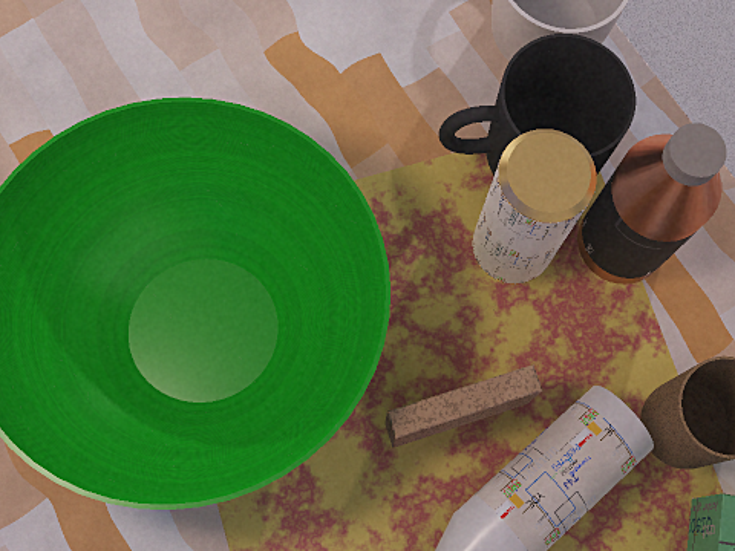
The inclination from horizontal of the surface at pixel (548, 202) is 0 degrees.
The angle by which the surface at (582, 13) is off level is 1 degree.
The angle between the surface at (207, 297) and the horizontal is 0 degrees.
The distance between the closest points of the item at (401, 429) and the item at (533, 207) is 6 cm.
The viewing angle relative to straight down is 15 degrees.
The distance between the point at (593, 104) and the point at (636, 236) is 13 cm.
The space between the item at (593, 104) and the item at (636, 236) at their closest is 1 cm.
